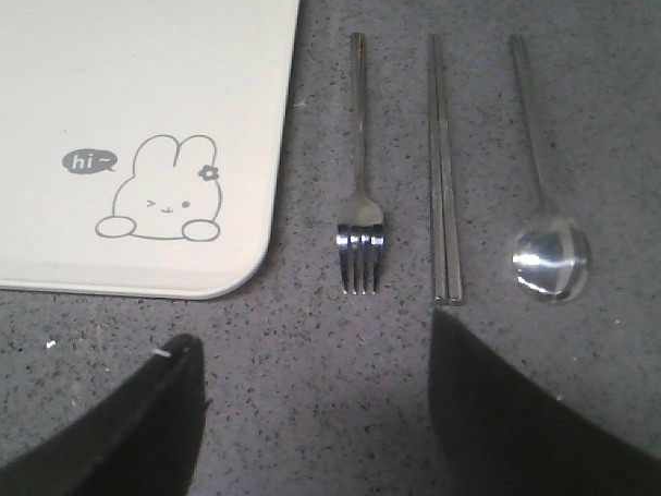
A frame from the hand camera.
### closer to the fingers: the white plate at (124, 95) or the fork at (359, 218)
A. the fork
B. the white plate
A

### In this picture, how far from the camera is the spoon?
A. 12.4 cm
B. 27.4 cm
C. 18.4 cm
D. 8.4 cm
B

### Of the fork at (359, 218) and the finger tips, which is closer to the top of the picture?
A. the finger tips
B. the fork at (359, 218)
B

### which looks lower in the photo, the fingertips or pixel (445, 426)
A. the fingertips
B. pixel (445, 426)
B

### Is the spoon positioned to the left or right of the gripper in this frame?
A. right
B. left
A

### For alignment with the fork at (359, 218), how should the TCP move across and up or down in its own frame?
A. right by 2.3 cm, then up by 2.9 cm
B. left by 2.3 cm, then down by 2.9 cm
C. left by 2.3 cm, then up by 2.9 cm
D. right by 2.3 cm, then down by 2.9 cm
D

